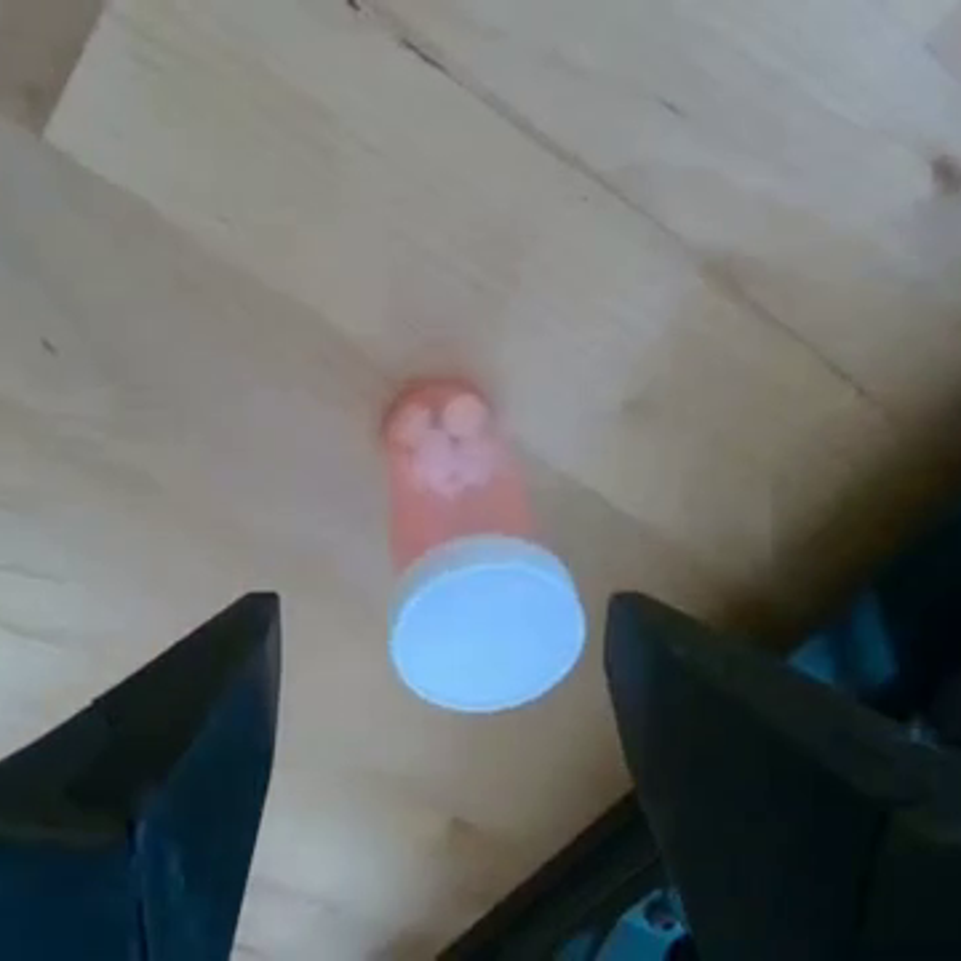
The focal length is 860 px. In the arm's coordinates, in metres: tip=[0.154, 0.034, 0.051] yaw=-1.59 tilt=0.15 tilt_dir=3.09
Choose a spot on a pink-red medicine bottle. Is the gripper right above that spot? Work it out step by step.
Pink-red medicine bottle: pixel (447, 508)
Going straight down, the gripper lands at: (457, 601)
Offset right in the image ≈ -0.001 m
Offset up in the image ≈ 0.002 m
Image right, in the arm's axes = (cos(yaw), sin(yaw)) = (cos(-1.59), sin(-1.59)) = (-0.019, -1.000)
Image up, in the arm's axes = (-sin(yaw), cos(yaw)) = (1.000, -0.019)
Move = offset right · image right + offset up · image up = -0.001 · (-0.019, -1.000) + 0.002 · (1.000, -0.019) = (0.002, 0.001) m
New position = tip + move = (0.154, 0.034) + (0.002, 0.001) = (0.156, 0.035) m
Length of the move = √(0.002² + 0.001²) = 0.002 m
Lined up (within 0.02 m)? 0.002 < 0.02, so yes
